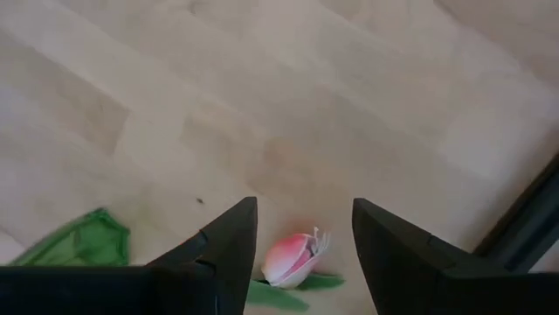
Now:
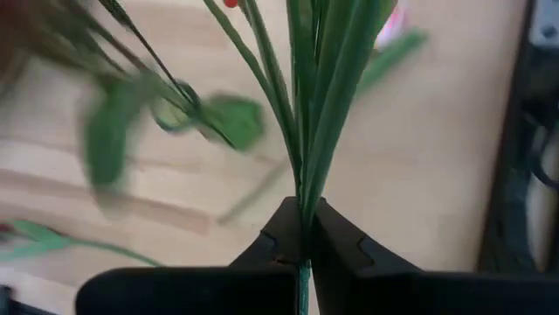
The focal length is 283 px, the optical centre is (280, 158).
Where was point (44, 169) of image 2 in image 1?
out of view
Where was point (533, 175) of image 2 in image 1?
out of view
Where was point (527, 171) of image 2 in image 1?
out of view
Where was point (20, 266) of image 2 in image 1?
out of view
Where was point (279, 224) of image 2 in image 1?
on the gripper
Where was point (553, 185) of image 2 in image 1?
out of view
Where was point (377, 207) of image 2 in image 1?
out of view
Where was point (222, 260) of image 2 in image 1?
out of view
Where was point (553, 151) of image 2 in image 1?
out of view
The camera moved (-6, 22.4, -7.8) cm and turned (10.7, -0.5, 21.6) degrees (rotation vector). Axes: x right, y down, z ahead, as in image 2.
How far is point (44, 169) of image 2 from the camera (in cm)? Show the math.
In image 1: out of view, so can't triangulate
Estimated depth ≈ 37.5 cm
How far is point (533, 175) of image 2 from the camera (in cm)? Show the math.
In image 1: out of view, so can't triangulate
Estimated depth ≈ 25.3 cm
